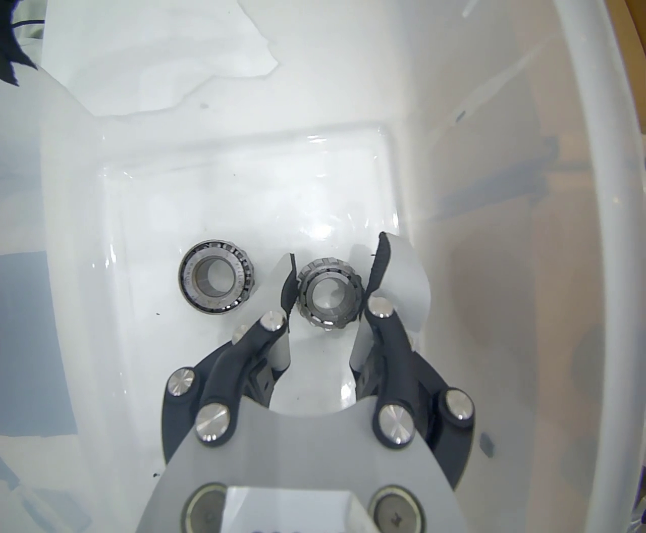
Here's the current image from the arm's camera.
Prompt: narrower than 25 millimetres, the dark grey metal roller bearing at x=216, y=272?
A: Yes B: No
Response: B: No

Prompt: Please report the distance between the lens and the dark grey metal roller bearing at x=216, y=272.
A: 86 millimetres B: 126 millimetres C: 58 millimetres D: 40 millimetres
Response: B: 126 millimetres

